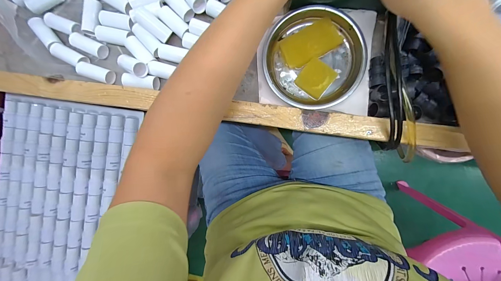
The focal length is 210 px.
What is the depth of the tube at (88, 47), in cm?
30.5
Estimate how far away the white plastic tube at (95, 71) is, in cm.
30.7
